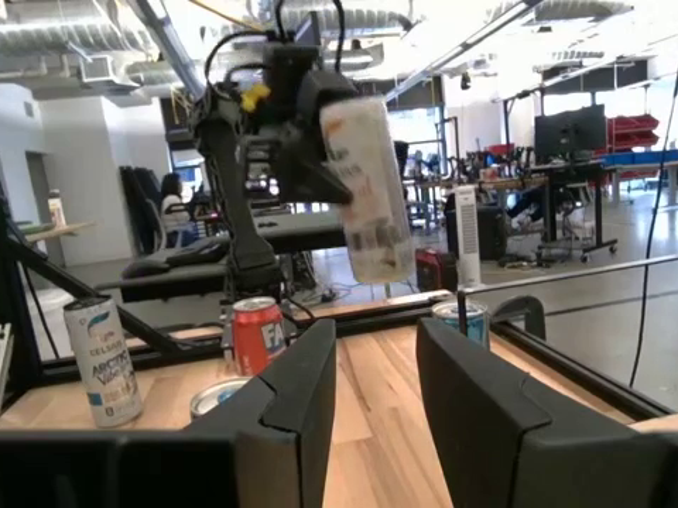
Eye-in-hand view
> Before grasping the blue can located at (x=475, y=325), should you move the gripper right? Format: JSON
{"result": true}
> How much does the wrist need to advance for the fingertips to be even with the blue can located at (x=475, y=325)? Measure in m. A rough figure will do. Format: JSON
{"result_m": 0.28}
